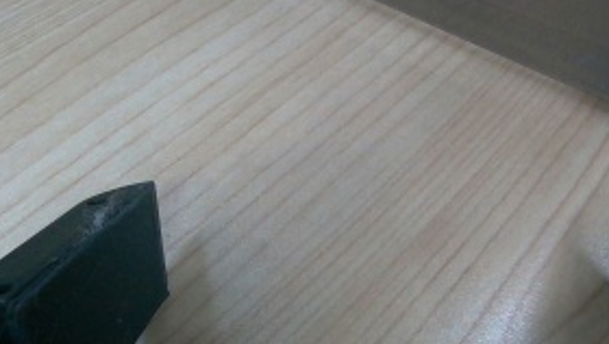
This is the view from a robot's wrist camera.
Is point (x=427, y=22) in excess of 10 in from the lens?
no
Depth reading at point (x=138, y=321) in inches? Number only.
3.1
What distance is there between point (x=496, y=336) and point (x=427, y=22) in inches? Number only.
3.2
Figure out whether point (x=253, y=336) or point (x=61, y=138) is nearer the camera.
point (x=253, y=336)
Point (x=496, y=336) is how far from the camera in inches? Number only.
3.5
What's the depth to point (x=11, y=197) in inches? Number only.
4.4
